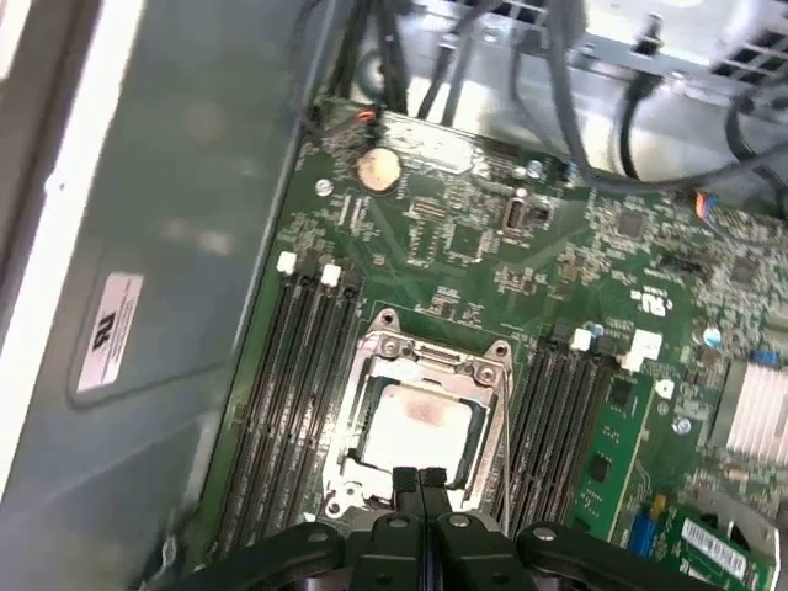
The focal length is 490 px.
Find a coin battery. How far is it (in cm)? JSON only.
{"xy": [378, 168], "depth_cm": 22.7}
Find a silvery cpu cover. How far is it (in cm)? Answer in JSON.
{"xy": [371, 371], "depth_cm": 22.5}
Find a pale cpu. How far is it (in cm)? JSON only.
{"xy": [418, 425], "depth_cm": 22.3}
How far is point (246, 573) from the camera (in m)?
0.09
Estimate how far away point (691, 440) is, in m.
0.23
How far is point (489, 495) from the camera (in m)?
0.23
